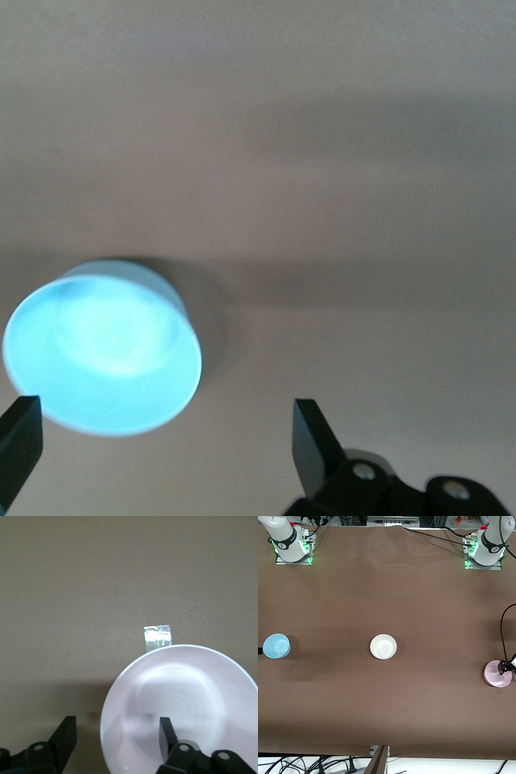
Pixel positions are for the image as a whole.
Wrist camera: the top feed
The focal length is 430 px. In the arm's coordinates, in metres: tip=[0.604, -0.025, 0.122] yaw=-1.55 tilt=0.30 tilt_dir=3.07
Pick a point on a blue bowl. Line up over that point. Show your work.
Blue bowl: at (103, 345)
Going straight down, the gripper lands at: (185, 267)
Offset right in the image ≈ -0.060 m
Offset up in the image ≈ -0.062 m
Image right, in the arm's axes = (cos(yaw), sin(yaw)) = (cos(-1.55), sin(-1.55)) = (0.021, -1.000)
Image up, in the arm's axes = (-sin(yaw), cos(yaw)) = (1.000, 0.021)
Move = offset right · image right + offset up · image up = -0.060 · (0.021, -1.000) + (-0.062) · (1.000, 0.021) = (-0.063, 0.059) m
Goal = tip + move = (0.604, -0.025) + (-0.063, 0.059) = (0.541, 0.034) m
Length of the move = √((-0.063)² + 0.059²) = 0.086 m
Already lined up (within 0.02 m)? 0.086 ≥ 0.02, so no
